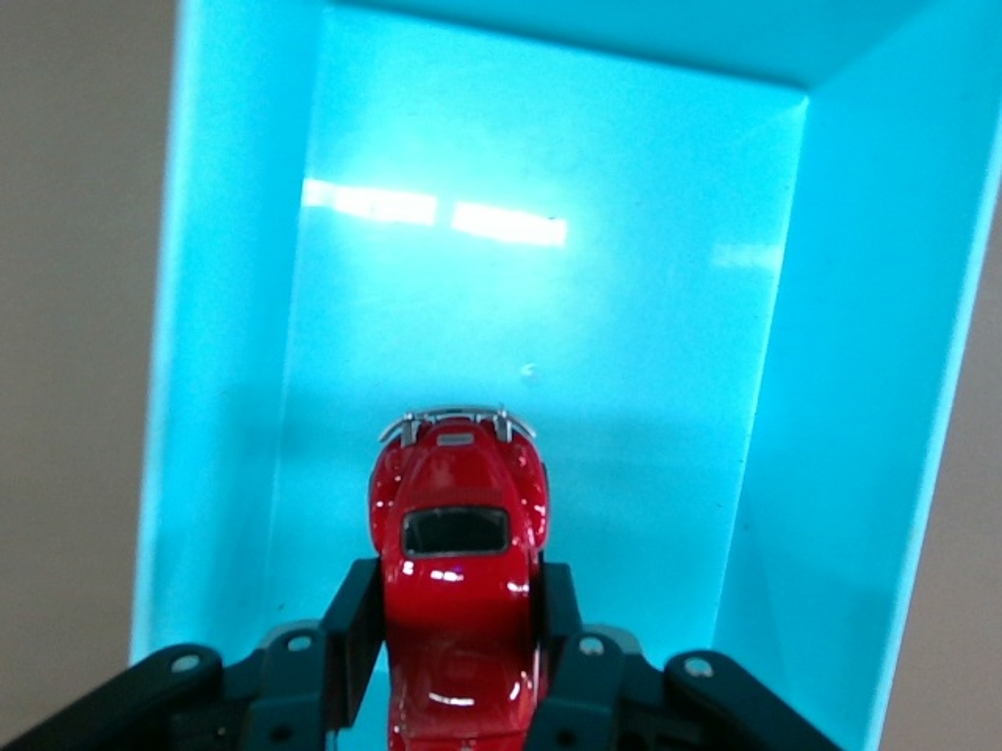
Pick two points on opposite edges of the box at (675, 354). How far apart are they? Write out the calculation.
Real span ≈ 24.2 cm
Edges: (157, 315), (955, 376)
Apparent span = √((955 − 157)² + (376 − 315)²) = 800 px
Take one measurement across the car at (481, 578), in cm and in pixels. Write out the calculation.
Real span ≈ 3.4 cm
Edges: (382, 578), (537, 578)
Apparent span = 537 − 382 = 155 px
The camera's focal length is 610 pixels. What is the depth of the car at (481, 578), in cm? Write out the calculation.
Depth = focal length × real span ÷ apparent span = 610 × 3.4 ÷ 155 = 13.4 cm
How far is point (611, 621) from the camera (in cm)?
29.0
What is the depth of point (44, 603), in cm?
26.6
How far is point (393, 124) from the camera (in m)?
0.258
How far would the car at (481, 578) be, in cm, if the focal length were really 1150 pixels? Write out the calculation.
Depth = focal length × real span ÷ apparent span = 1150 × 3.4 ÷ 155 = 25.2 cm
